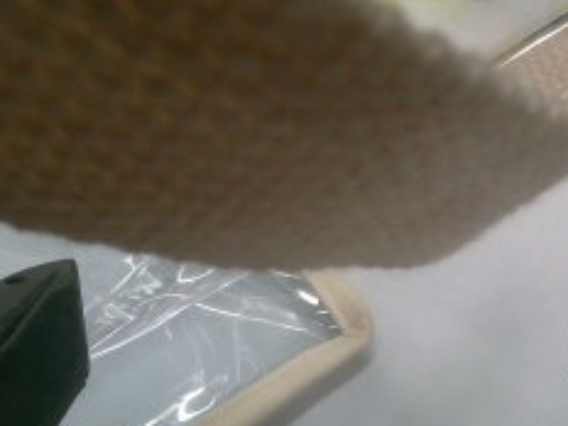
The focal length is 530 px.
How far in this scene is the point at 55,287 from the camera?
3.09 inches

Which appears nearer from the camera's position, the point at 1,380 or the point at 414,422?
the point at 1,380

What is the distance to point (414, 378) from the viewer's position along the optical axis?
16.0cm

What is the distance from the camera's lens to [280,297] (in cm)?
16.9

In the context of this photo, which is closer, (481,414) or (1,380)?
(1,380)

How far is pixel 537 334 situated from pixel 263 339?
9.7 cm

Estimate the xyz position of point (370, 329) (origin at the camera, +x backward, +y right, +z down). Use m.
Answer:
(-0.160, 0.026, 0.035)

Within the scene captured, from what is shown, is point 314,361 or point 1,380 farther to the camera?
point 314,361

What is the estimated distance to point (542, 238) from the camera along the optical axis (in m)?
0.220

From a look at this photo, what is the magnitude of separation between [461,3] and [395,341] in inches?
12.41

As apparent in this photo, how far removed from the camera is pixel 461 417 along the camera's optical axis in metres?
0.153

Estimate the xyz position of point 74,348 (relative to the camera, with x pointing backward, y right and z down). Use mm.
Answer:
(-83, -34, 22)

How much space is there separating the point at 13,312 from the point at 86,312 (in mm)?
86

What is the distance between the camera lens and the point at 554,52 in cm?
10.8

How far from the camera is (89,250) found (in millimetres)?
171

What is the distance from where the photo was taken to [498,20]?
0.385 meters
